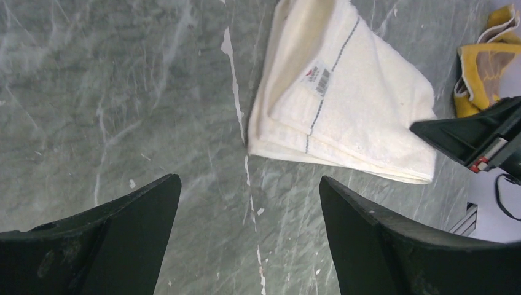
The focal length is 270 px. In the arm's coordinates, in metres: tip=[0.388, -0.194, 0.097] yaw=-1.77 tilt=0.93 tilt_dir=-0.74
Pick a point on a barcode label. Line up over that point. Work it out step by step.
Barcode label: pixel (317, 77)
Spot straight below the gripper: (192, 157)
Error right in the image: about 0.122 m
Error up in the image: about 0.074 m
Image right, in the arm's axes = (cos(yaw), sin(yaw)) = (cos(-1.77), sin(-1.77)) = (-0.198, -0.980)
Image up, in the arm's axes = (-sin(yaw), cos(yaw)) = (0.980, -0.198)
Move = error right * image right + error up * image up = 0.122 * (-0.198, -0.980) + 0.074 * (0.980, -0.198) = (0.048, -0.134) m
New position = tip + move = (0.388, -0.194) + (0.048, -0.134) = (0.436, -0.328) m
Distance to move = sqrt(0.048^2 + (-0.134)^2) = 0.142 m
Lined up to begin with (within 0.02 m)? 0.142 >= 0.02, so no
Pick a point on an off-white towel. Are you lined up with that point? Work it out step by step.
Off-white towel: pixel (344, 95)
Spot straight below the gripper: (192, 157)
Error right in the image: about 0.165 m
Error up in the image: about 0.058 m
Image right, in the arm's axes = (cos(yaw), sin(yaw)) = (cos(-1.77), sin(-1.77)) = (-0.198, -0.980)
Image up, in the arm's axes = (-sin(yaw), cos(yaw)) = (0.980, -0.198)
Move = error right * image right + error up * image up = 0.165 * (-0.198, -0.980) + 0.058 * (0.980, -0.198) = (0.024, -0.173) m
New position = tip + move = (0.388, -0.194) + (0.024, -0.173) = (0.412, -0.367) m
Distance to move = sqrt(0.024^2 + (-0.173)^2) = 0.175 m
Lined up (within 0.02 m)? 0.175 >= 0.02, so no
